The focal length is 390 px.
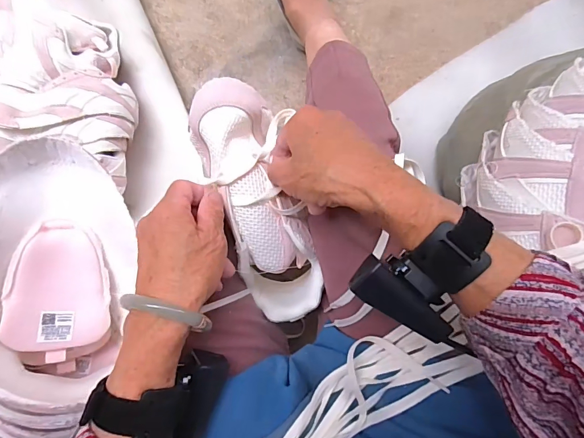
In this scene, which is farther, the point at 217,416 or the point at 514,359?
the point at 217,416

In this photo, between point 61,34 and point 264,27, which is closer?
point 61,34

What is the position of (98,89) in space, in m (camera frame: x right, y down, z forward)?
(-0.297, -0.199, 0.596)

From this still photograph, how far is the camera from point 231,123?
331 millimetres

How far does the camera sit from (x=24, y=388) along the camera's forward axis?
1.057 feet

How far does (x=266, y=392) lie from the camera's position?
346 millimetres

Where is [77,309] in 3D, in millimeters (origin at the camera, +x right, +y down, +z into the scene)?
(-191, 80, 346)

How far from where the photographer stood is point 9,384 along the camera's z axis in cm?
31.2

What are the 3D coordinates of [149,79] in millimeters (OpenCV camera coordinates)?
(-251, -246, 687)

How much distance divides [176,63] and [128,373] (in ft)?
2.019

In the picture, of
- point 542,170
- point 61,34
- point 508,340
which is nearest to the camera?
point 508,340

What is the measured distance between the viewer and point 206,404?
312mm

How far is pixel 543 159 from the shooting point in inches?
12.57

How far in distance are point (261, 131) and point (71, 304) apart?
0.231 meters

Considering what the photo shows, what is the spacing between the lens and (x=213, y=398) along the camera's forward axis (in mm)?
318

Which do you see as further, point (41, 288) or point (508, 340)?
point (41, 288)

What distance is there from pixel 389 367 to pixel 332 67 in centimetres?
33.2

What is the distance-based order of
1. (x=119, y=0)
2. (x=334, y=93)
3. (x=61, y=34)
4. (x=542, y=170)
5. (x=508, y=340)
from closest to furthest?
1. (x=508, y=340)
2. (x=542, y=170)
3. (x=334, y=93)
4. (x=61, y=34)
5. (x=119, y=0)

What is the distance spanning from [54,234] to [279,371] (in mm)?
235

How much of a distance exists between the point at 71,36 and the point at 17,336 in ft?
1.592

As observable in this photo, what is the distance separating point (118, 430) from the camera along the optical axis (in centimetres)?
24.4

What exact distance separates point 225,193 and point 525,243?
0.254m

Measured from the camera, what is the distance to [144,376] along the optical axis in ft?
0.822
